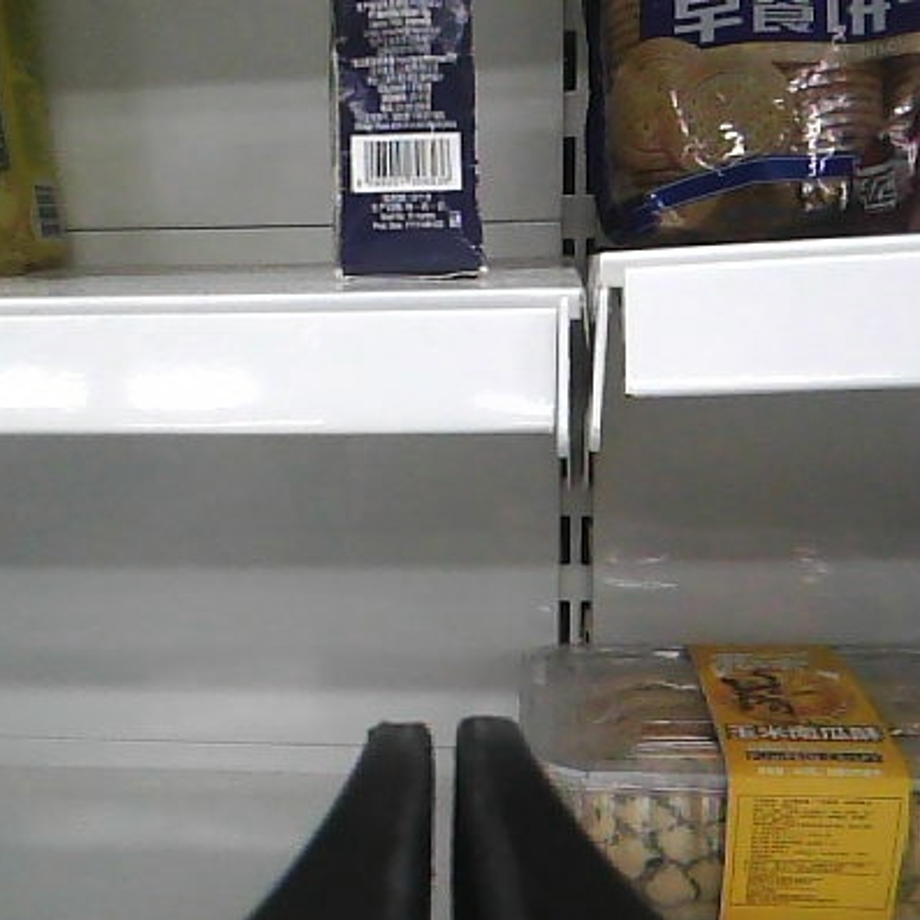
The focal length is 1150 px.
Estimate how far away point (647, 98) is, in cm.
47.9
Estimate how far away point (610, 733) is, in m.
0.52
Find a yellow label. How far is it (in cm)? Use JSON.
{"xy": [816, 765], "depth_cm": 47.2}
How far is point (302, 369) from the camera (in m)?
0.26
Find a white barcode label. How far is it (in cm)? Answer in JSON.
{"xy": [388, 163], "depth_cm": 32.4}
